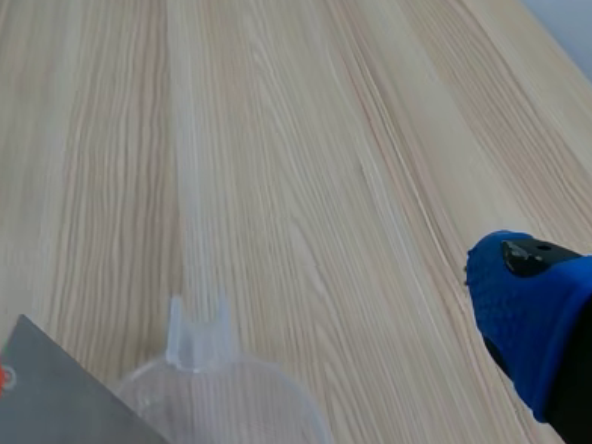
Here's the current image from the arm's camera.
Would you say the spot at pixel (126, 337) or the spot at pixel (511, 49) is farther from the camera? the spot at pixel (511, 49)
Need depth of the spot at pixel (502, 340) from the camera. 10 cm
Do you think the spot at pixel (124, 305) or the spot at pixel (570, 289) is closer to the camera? the spot at pixel (570, 289)
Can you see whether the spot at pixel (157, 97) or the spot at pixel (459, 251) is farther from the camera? the spot at pixel (157, 97)
